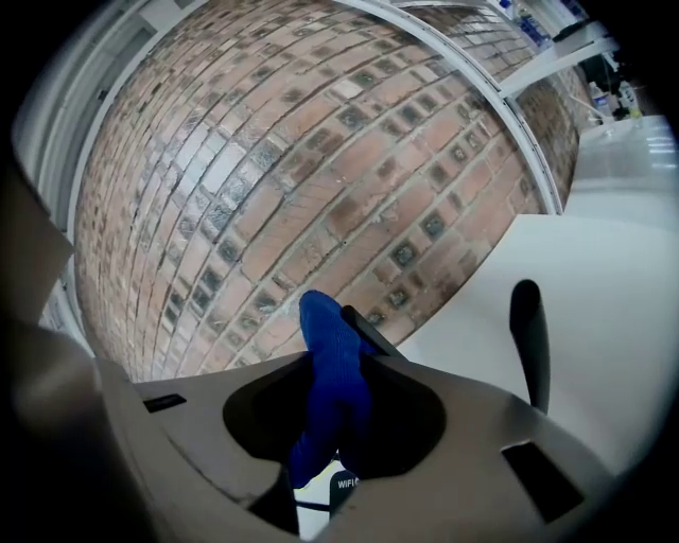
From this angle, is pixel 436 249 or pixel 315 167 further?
pixel 436 249

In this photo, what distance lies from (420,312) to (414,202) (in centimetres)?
23.0

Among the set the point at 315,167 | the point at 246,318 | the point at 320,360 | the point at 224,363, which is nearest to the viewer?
the point at 320,360

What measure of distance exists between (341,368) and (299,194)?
0.277m

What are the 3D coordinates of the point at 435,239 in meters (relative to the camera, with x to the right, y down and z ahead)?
(0.190, -0.064, 0.287)

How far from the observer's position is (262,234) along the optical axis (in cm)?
28.1

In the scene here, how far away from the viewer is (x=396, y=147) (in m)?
0.246

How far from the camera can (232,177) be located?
0.253 m

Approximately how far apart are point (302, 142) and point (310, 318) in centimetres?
30.4

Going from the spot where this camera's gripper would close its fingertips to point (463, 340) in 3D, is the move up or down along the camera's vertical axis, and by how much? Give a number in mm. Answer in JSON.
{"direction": "down", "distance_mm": 70}

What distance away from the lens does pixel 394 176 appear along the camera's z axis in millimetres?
260

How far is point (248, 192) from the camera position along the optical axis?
0.262 meters

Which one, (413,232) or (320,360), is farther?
(413,232)

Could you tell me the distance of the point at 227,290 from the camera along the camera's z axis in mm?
307

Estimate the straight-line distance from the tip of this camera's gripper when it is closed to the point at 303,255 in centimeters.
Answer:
21.2

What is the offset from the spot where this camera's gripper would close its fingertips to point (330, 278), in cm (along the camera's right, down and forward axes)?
(-1.1, -4.0, 19.6)

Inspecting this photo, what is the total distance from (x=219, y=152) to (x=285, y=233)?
237mm

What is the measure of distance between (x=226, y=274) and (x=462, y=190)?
1.721 feet

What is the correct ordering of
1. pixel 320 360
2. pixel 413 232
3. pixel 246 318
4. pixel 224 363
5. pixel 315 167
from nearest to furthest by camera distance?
pixel 320 360, pixel 315 167, pixel 413 232, pixel 246 318, pixel 224 363

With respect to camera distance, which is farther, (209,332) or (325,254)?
(209,332)

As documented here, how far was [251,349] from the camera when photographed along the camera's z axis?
34.2 cm

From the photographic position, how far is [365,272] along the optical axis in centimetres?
30.1

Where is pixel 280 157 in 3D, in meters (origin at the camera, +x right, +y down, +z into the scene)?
(-0.109, -0.209, 0.248)

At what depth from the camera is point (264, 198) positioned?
0.872 ft

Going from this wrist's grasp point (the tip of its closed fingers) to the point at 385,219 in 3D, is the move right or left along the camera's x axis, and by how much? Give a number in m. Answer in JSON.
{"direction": "right", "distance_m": 0.091}

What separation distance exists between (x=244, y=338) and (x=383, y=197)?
1.416 feet

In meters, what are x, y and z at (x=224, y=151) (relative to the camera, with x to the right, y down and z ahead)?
(-0.235, -0.245, 0.238)
